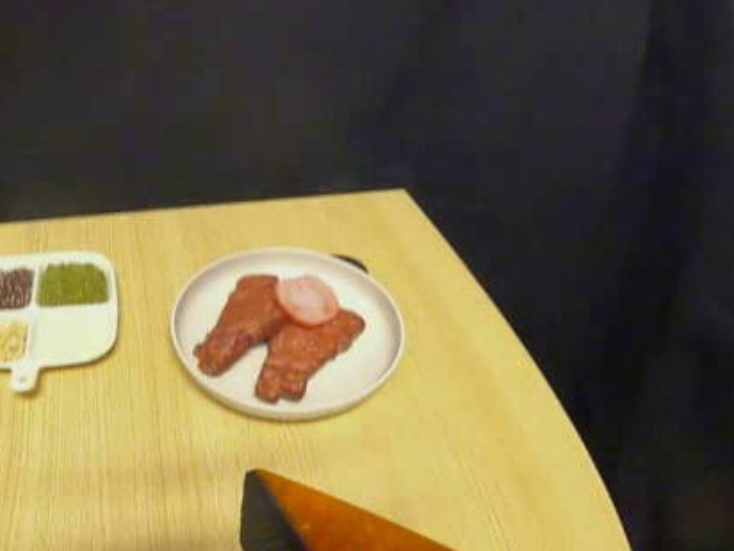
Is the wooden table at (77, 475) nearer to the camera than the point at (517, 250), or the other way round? The wooden table at (77, 475)
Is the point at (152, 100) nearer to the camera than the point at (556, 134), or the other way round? The point at (152, 100)
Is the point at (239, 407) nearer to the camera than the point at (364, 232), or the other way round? The point at (239, 407)
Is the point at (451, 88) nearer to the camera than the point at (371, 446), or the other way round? The point at (371, 446)
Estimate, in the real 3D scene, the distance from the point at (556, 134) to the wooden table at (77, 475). 29.4 inches
